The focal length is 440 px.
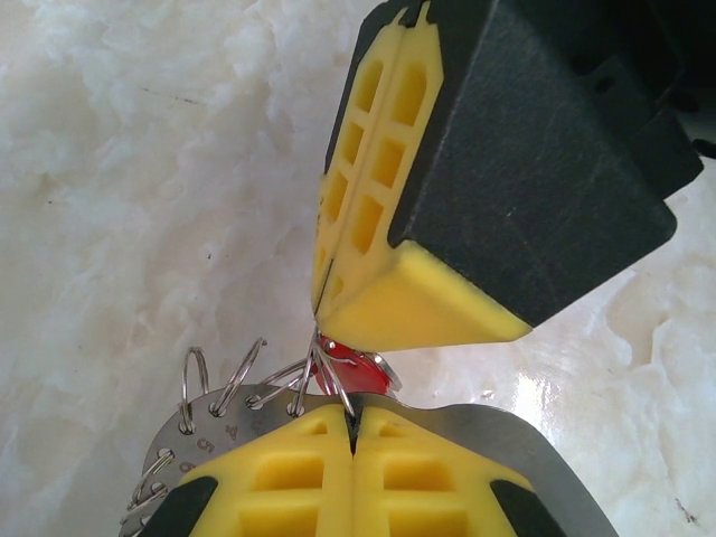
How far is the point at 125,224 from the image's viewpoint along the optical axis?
20.2 cm

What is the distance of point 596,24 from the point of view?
0.068 meters

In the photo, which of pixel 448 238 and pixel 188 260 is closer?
pixel 448 238

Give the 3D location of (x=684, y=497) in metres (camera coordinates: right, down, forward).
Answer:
(0.134, 0.091, 0.176)

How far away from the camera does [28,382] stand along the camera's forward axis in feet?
0.562

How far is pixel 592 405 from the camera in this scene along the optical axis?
0.187 meters

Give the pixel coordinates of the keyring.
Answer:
(215,427)

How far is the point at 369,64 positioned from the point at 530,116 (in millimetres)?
42

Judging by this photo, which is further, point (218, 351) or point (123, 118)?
point (123, 118)

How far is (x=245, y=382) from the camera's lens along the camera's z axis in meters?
0.179

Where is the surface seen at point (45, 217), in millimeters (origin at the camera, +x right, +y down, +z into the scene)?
(-140, -25, 200)

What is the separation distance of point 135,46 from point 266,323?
182 mm

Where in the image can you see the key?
[356,363]

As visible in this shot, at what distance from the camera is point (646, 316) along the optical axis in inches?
8.13

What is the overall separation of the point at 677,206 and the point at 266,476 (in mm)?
259

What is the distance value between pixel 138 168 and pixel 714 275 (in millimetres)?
292

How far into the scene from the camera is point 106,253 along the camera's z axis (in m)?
0.196

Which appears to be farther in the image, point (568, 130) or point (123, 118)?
point (123, 118)

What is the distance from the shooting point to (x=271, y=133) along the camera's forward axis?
0.754ft
